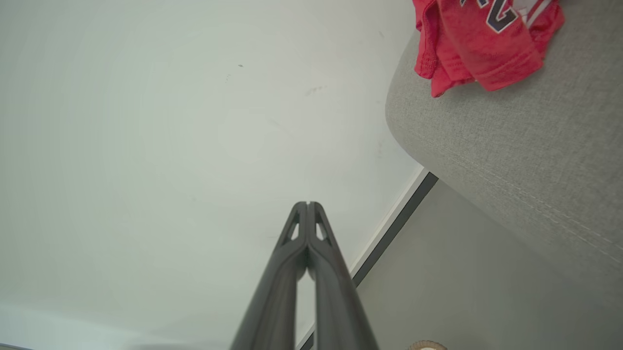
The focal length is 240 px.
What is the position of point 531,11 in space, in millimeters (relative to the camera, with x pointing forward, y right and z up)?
(155, 159, 130)

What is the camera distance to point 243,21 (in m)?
0.462

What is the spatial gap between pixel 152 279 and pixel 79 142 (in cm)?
46.1

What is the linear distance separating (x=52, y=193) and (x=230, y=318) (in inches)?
26.26

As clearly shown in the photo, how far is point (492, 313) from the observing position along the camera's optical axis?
1.455ft

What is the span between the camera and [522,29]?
15.6 cm

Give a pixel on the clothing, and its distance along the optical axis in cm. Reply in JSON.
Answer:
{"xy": [480, 41], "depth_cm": 16.4}

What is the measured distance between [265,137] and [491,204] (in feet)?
1.560

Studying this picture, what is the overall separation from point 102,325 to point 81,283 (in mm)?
231

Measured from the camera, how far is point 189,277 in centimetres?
76.6

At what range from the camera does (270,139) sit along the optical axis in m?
0.579

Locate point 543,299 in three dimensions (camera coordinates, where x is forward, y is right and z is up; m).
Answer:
(0.376, 0.399, -0.179)

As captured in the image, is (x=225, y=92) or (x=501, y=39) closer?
(x=501, y=39)

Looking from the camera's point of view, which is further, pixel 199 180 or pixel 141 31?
pixel 199 180

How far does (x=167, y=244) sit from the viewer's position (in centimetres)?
70.1

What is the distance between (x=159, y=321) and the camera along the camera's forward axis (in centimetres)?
85.5

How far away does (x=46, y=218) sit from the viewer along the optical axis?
2.040ft

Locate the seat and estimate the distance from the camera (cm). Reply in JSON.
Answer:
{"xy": [525, 145], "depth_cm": 17.1}

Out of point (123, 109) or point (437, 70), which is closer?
point (437, 70)
